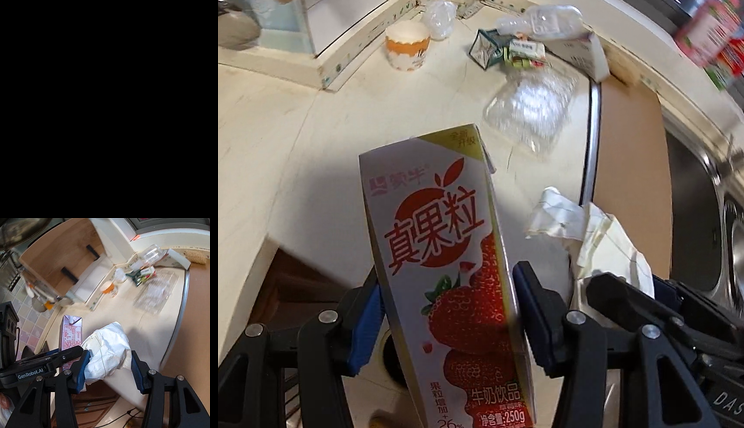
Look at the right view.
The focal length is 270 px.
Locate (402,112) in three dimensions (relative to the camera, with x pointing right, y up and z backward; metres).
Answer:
(-0.089, 0.116, -0.282)

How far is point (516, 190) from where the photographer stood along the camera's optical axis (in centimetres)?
28.6

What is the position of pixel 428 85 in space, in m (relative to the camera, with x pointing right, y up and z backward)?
(-0.063, 0.161, -0.306)

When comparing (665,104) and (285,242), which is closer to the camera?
(285,242)

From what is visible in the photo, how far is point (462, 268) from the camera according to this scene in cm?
9.8

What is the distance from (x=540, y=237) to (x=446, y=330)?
19.5 cm

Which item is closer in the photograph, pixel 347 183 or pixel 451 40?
pixel 347 183

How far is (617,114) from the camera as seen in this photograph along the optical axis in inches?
15.17

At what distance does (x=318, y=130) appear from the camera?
24.6 cm

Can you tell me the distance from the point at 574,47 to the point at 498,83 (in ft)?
0.499

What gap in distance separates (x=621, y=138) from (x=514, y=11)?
33.9 centimetres

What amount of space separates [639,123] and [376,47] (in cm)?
45.0

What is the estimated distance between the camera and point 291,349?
59 millimetres

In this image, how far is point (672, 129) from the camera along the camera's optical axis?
48.1 centimetres

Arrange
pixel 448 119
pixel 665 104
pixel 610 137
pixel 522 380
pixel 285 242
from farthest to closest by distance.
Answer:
pixel 665 104 > pixel 610 137 > pixel 448 119 > pixel 285 242 > pixel 522 380

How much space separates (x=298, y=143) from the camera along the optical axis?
23.4cm

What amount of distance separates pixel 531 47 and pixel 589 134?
0.476 ft

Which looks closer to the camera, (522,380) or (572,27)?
(522,380)

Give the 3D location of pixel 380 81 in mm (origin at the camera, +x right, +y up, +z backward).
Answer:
(-124, 164, -289)

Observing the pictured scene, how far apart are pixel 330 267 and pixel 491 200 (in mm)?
182

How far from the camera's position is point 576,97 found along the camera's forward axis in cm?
37.7

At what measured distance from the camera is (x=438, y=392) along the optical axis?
9.1 cm

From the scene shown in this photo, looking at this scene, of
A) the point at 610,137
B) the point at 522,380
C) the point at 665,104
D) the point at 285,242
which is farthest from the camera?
the point at 665,104
